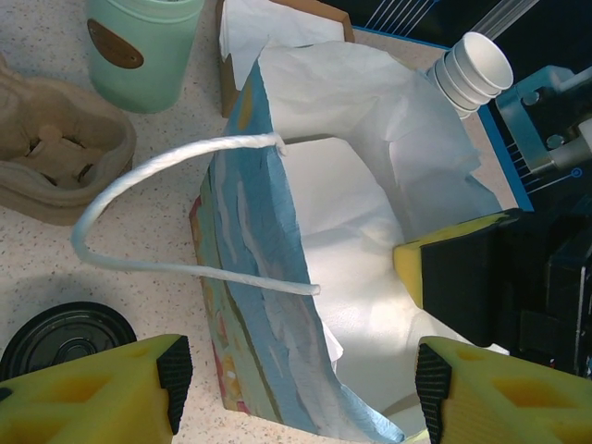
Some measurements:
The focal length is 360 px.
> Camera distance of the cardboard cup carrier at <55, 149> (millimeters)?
322
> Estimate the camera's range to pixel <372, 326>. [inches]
8
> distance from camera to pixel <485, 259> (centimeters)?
16
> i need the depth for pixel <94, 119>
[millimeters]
319
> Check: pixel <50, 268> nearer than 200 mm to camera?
Nope
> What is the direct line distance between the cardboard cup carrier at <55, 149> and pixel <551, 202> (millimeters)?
829
